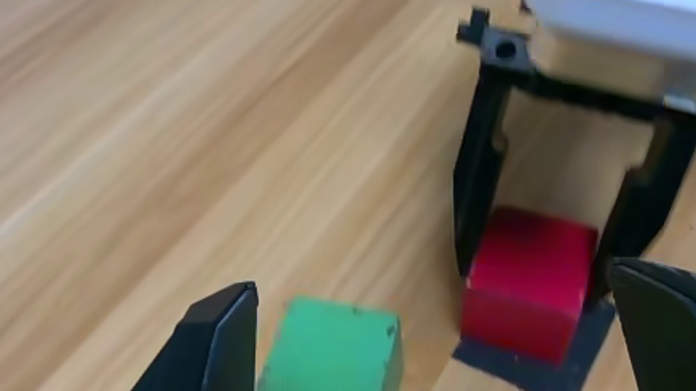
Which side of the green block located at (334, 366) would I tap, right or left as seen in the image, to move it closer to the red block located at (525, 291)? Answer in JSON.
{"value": "left"}

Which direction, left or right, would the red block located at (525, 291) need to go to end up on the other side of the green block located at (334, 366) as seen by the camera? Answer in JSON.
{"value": "left"}

